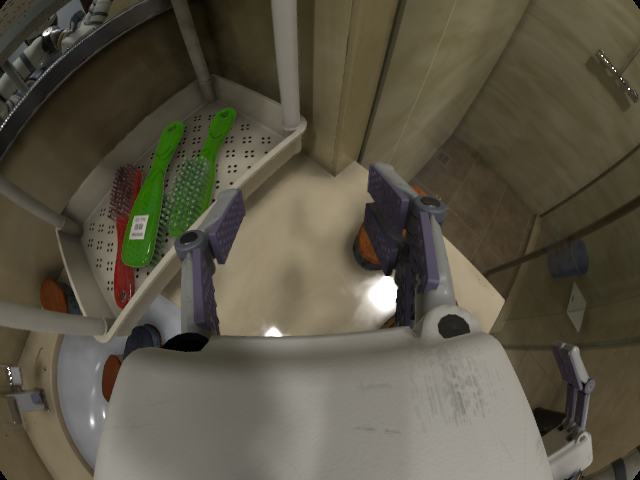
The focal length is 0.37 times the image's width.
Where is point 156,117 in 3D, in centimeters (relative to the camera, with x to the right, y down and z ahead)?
(-22.4, -16.8, 24.1)

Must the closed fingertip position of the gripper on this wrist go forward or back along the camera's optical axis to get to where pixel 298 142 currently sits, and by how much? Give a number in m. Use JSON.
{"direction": "forward", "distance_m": 0.114}

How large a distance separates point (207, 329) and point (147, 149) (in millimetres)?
328

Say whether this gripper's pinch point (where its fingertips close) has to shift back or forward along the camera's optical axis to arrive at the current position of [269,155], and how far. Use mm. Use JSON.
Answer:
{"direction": "forward", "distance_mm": 78}

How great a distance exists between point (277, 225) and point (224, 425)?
10.92 inches

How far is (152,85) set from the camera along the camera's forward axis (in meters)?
0.227

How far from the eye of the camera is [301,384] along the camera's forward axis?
0.032 m

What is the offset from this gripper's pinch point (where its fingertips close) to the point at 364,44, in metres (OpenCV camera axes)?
(0.044, -0.142, 0.015)

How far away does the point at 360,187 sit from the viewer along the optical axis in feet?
1.046

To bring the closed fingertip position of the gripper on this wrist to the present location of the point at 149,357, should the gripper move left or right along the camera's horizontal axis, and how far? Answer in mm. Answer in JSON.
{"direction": "left", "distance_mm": 24}

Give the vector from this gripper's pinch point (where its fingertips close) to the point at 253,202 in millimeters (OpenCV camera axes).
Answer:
(-81, -33, 177)

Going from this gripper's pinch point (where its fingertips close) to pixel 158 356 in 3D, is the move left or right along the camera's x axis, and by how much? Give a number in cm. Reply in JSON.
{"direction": "left", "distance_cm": 2.3}

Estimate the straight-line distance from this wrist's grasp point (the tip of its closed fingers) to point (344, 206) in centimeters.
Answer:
18.5

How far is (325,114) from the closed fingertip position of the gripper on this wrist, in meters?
0.159

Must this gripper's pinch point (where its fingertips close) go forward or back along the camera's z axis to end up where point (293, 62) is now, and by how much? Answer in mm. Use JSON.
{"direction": "forward", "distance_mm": 20}

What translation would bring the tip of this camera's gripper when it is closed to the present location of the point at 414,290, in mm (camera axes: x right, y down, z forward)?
(37, 32, -61)

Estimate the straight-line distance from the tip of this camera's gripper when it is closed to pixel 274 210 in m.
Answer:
0.182

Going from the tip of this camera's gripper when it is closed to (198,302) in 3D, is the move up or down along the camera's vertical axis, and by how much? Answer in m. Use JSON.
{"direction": "down", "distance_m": 0.036}

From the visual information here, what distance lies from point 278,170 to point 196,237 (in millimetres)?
253

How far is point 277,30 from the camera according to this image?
0.120 metres
